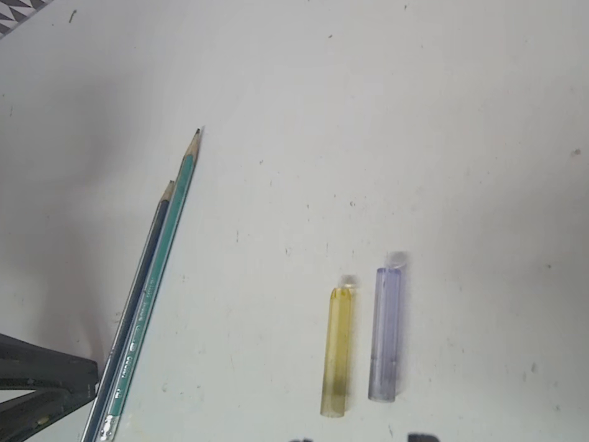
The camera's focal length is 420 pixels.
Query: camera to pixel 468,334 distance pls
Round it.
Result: Around 6 in.
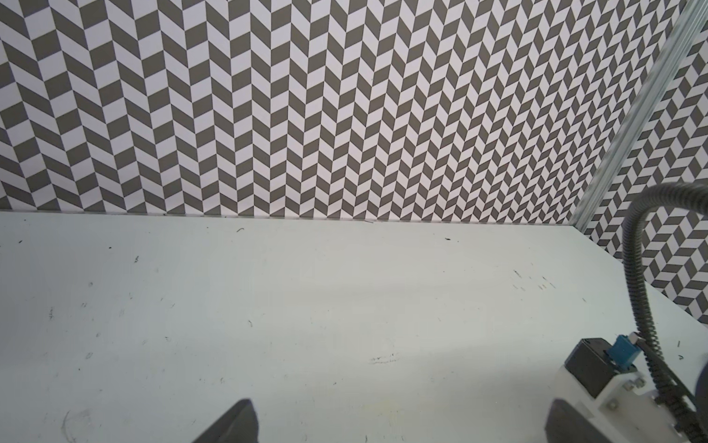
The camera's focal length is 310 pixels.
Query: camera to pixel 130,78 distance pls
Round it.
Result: Around 17 in.
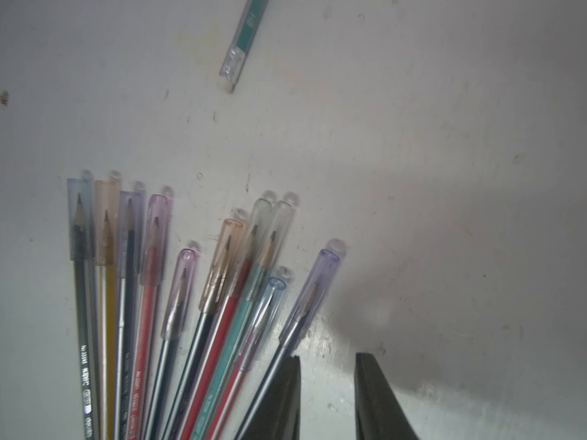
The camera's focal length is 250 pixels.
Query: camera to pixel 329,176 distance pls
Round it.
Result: Around 5 in.
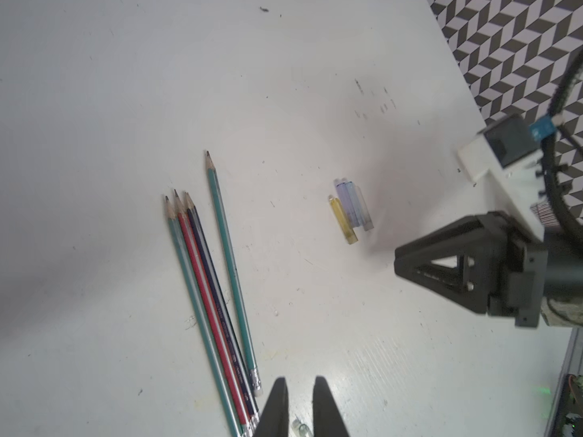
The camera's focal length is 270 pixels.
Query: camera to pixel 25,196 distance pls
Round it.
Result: Around 7 in.
